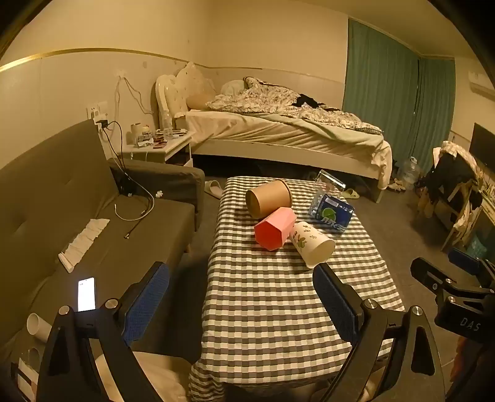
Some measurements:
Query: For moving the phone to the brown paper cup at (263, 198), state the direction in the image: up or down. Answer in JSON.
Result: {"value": "up"}
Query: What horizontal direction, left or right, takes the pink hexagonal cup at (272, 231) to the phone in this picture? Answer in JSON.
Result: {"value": "left"}
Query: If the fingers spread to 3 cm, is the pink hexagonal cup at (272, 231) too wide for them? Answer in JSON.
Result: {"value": true}
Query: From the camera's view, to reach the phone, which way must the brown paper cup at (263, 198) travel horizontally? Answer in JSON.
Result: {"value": "left"}
